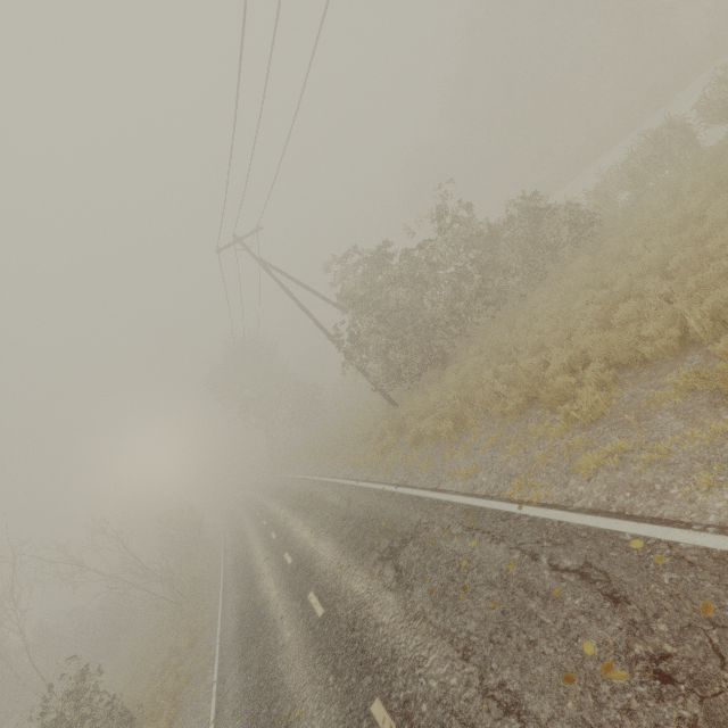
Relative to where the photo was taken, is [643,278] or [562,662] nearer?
[562,662]

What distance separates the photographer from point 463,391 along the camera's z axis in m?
12.1

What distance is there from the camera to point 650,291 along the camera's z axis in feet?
27.9

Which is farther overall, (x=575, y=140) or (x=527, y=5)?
(x=575, y=140)

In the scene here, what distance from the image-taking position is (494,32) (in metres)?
32.8

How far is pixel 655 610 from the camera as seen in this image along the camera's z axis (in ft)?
11.9

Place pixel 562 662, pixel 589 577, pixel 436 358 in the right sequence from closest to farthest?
pixel 562 662 < pixel 589 577 < pixel 436 358

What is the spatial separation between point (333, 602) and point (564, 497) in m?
5.94

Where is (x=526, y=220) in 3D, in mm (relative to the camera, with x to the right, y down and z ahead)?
(6621, -5877, 14867)

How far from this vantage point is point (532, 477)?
6.86 meters

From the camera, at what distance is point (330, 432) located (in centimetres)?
2967

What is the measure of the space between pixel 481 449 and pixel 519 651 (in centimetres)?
485

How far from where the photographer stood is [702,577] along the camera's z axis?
356 cm

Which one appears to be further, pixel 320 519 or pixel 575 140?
pixel 575 140

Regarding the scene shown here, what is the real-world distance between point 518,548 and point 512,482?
1.46 m

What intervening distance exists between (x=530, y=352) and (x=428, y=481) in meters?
4.81

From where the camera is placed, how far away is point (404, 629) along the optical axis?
611 centimetres

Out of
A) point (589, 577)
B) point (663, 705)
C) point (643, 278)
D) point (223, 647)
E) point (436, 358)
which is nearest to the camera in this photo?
point (663, 705)

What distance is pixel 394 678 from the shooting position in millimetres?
5488
